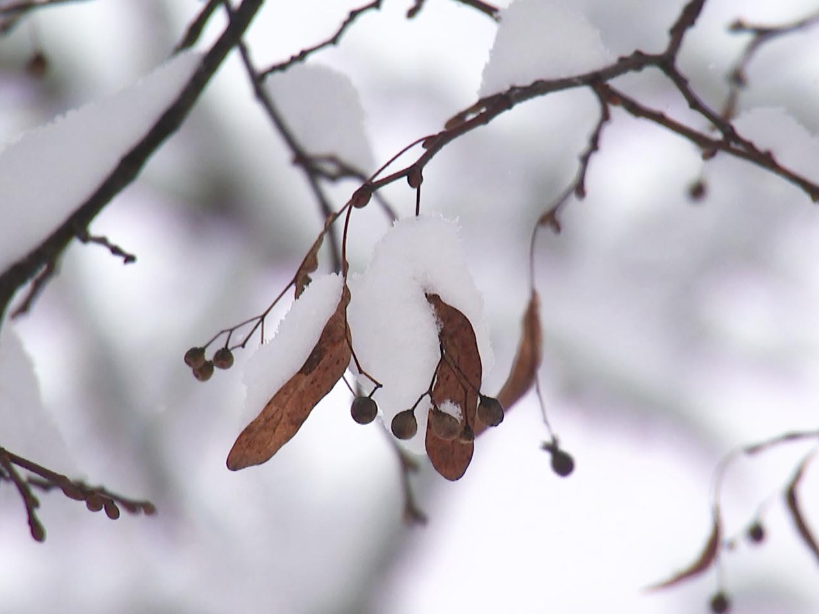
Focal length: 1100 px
Width across the brown dried leaf at (453, 386), please. Measure in centimeters. Answer in JSON.

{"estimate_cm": 1.4}

How long would the cluster of seed pod at (435, 416) be if I held it up to a ruler in centimeters? Answer in JSON.

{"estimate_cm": 4.7}

How far would I have to move to get from the cluster of seed pod at (435, 416) to the brown dried leaf at (453, 386) in a straight line in centimeters? Answer in JSON.

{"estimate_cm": 1.7}

Estimate the camera's range to the cluster of seed pod at (435, 416). Measure in centimeters. Answer in JSON.

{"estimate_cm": 32.9}

How far off is the brown dried leaf at (453, 386) from whoever took this picture in centimeters? Answer in JSON.

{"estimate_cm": 34.2}

